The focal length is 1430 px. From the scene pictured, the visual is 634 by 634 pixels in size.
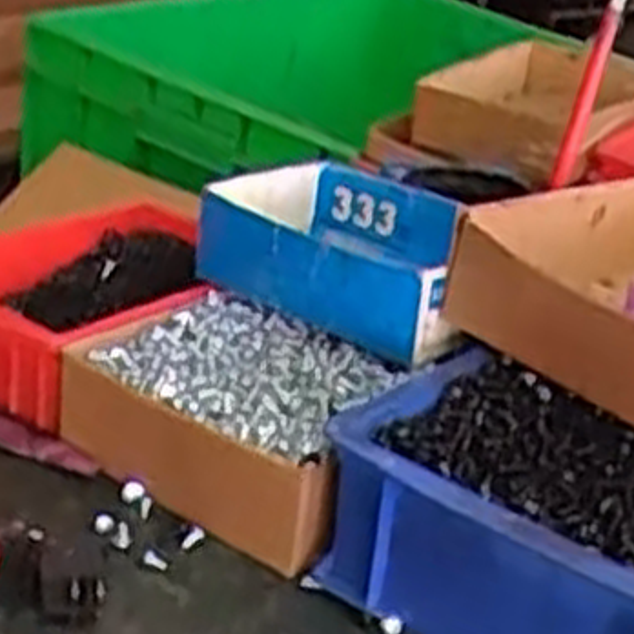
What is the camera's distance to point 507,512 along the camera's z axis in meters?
0.55

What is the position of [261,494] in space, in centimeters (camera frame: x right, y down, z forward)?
(-2.5, 8.0, 64.0)

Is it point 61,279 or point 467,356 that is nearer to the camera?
point 467,356

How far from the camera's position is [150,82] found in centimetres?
127.5

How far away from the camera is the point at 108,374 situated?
68.8 cm

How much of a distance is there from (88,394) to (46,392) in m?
0.03

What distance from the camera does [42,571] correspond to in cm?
59.3

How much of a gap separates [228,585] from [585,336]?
0.19m

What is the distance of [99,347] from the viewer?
2.352ft

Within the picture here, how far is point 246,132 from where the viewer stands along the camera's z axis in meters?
1.21

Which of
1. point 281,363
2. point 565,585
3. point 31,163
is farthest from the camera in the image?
point 31,163

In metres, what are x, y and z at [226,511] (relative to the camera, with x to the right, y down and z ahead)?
(-0.042, 0.090, 0.658)

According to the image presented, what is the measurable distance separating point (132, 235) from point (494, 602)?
405 mm

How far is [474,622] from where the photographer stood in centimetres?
58.3

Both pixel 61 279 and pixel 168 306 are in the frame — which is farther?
pixel 61 279

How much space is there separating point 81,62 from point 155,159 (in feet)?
0.46

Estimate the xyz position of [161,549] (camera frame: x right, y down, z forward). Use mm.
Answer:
(-71, 105, 642)

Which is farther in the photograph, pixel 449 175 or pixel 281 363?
pixel 449 175

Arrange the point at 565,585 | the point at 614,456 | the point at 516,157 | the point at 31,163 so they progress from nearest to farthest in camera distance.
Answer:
1. the point at 565,585
2. the point at 614,456
3. the point at 516,157
4. the point at 31,163

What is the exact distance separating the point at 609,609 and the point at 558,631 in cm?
3.1

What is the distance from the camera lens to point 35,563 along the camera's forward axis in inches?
23.57

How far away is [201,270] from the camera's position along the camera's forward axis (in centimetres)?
78.9

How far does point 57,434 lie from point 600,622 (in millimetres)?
303
